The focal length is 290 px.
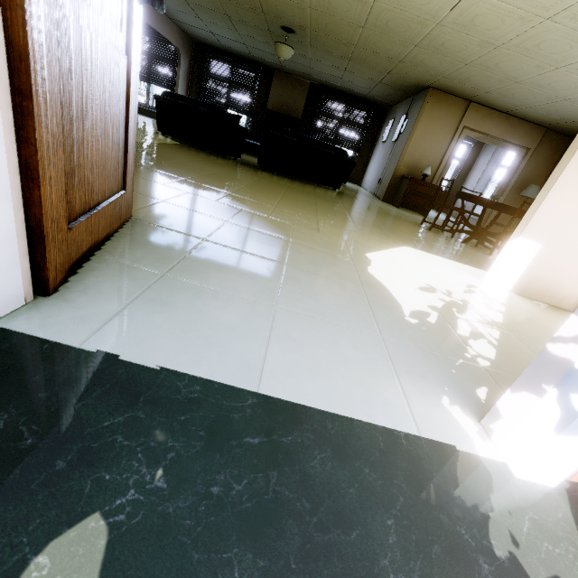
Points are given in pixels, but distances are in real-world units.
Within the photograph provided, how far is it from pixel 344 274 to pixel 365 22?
5.60 metres

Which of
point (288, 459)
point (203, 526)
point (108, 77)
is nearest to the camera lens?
point (203, 526)

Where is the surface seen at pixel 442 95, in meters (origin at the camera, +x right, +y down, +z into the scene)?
(3.75, -4.72, 7.04)

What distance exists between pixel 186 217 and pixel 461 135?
8.16m

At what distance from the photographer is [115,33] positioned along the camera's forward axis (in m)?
1.12

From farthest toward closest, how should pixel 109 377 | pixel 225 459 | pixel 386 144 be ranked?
pixel 386 144
pixel 109 377
pixel 225 459

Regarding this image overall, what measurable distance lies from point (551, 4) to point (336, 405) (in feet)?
16.7

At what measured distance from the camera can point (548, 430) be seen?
0.77 m

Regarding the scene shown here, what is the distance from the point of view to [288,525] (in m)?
0.56

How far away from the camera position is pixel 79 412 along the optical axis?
2.06 ft

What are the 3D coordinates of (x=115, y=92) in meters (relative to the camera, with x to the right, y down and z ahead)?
(-0.72, -0.82, 1.20)

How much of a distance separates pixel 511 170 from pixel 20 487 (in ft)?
33.3

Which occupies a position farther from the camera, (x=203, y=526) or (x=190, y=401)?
(x=190, y=401)

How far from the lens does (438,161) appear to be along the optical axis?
7.66 metres

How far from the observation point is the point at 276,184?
4.82 meters

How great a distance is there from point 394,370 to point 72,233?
1.26 meters

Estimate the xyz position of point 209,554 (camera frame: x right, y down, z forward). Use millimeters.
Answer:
(-134, 447, 485)

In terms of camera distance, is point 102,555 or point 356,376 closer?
point 102,555

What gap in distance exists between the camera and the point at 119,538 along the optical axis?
1.55ft

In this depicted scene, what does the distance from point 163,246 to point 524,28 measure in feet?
17.8

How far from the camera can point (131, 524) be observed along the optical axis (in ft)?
1.61

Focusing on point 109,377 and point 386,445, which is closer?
point 109,377

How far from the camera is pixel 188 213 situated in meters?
2.08
